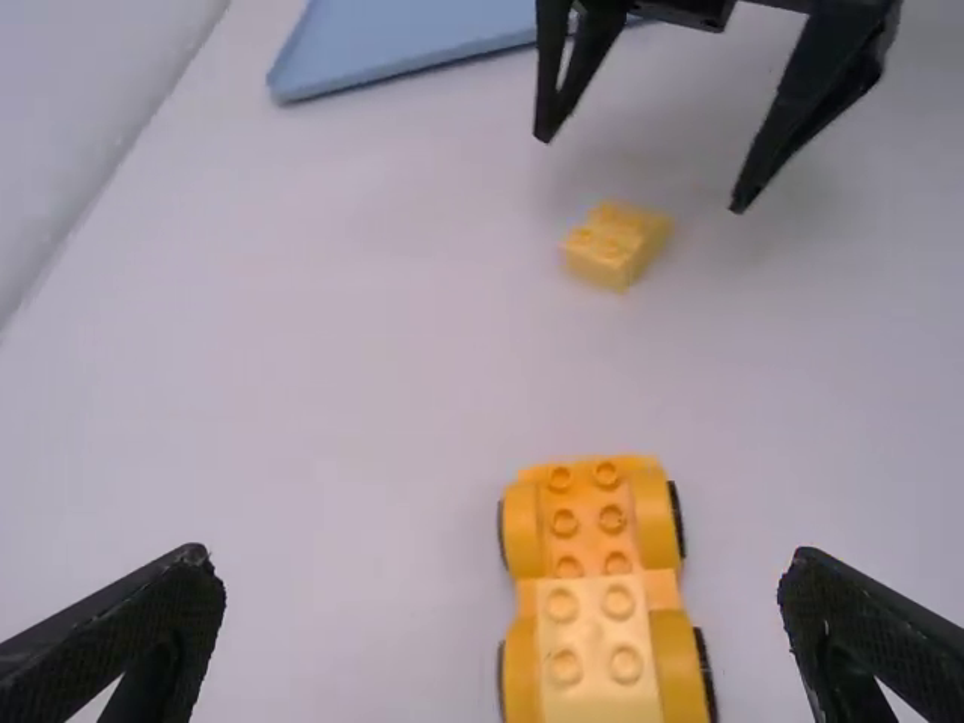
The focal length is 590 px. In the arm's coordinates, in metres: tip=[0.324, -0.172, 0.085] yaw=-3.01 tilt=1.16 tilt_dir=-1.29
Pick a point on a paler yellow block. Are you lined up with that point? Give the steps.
Paler yellow block: at (595, 655)
Where the gripper would land if lowered straight down: (597, 680)
Error right in the image ≈ 0.000 m
Error up in the image ≈ 0.006 m
Image right, in the arm's axes = (cos(yaw), sin(yaw)) = (cos(-3.01), sin(-3.01)) = (-0.991, -0.131)
Image up, in the arm's axes = (-sin(yaw), cos(yaw)) = (0.131, -0.991)
Move = error right × image right + error up × image up = 0.000 × (-0.991, -0.131) + 0.006 × (0.131, -0.991) = (0.001, -0.006) m
New position = tip + move = (0.324, -0.172) + (0.001, -0.006) = (0.325, -0.178) m
Distance to move = √(0.001² + (-0.006)²) = 0.006 m
Lined up (within 0.02 m)? 0.006 < 0.02, so yes
